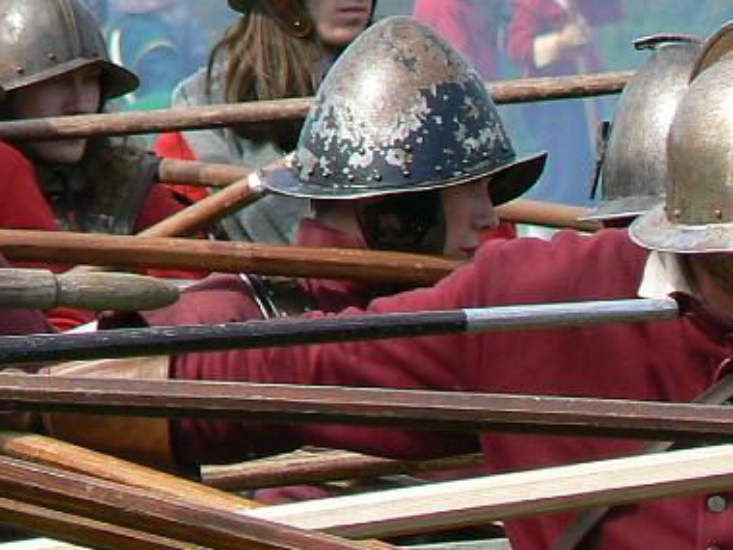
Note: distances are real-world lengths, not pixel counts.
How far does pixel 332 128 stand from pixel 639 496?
10.1 feet

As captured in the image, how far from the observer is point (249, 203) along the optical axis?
12.6m

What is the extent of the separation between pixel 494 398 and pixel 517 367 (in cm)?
89

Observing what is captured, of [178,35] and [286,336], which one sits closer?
[286,336]

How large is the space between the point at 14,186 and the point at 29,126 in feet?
4.70

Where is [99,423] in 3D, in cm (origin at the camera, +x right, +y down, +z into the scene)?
(-40, 22, 882)

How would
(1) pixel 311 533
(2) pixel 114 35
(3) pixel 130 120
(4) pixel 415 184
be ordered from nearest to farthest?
(1) pixel 311 533 → (4) pixel 415 184 → (3) pixel 130 120 → (2) pixel 114 35

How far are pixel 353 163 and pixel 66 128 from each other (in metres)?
2.87

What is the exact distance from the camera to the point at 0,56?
1473 cm

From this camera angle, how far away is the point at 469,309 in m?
8.49

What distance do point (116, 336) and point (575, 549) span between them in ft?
4.26

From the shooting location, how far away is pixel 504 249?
29.7 ft

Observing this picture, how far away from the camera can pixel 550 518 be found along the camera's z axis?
28.7 ft

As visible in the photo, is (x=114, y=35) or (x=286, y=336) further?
(x=114, y=35)

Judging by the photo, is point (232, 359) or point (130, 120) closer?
point (232, 359)

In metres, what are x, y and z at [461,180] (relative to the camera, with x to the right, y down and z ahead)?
(0.17, -0.17, 10.85)

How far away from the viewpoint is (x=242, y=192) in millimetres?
12288

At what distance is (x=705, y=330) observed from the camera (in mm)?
8818

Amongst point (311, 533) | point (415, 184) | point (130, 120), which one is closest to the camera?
point (311, 533)

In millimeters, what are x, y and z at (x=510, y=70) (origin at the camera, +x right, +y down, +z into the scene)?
(707, -1006, 29171)

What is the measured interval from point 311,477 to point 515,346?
3.82 feet

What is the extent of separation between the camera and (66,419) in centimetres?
877

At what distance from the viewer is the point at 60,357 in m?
7.45
